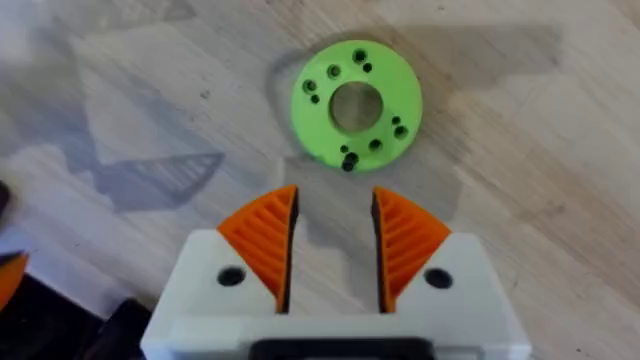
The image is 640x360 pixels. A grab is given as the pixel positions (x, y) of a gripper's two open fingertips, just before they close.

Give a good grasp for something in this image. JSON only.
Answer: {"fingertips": [[280, 111], [351, 106]]}

